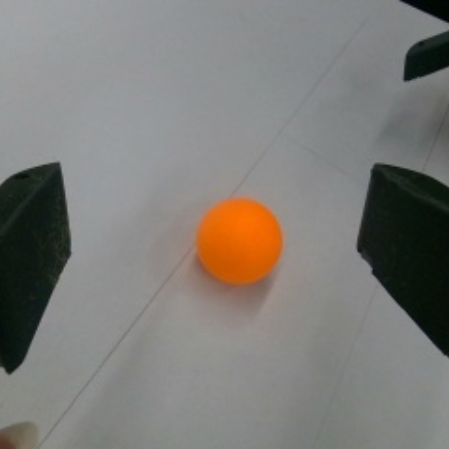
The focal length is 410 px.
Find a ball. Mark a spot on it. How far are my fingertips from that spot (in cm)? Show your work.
Where the fingertips would meet: pixel (206, 207), depth ≈ 10.8 cm
Ball: pixel (240, 242), depth ≈ 17.4 cm
Ahead = object depth - fingertip depth = 17.4 - 10.8 = 6.6 cm
Right of the fingertips ≈ 1.7 cm
Down from the fingertips ≈ 1.2 cm
Straight-line distance = √(ahead² + right² + down²) = √(6.6² + 1.7² + 1.2²) = 6.9 cm
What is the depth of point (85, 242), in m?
0.199
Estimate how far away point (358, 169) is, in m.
0.261
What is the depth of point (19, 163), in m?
0.217
